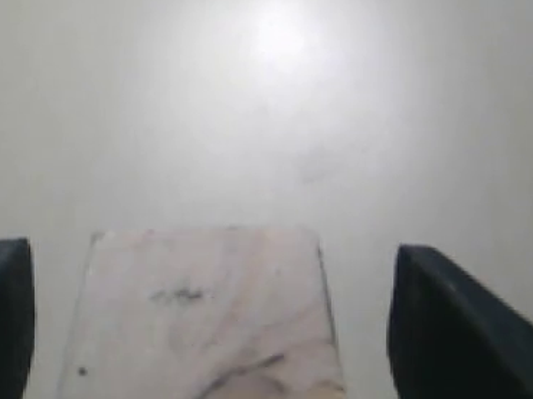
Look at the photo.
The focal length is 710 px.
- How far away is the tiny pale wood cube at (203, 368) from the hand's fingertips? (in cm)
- 2 cm.
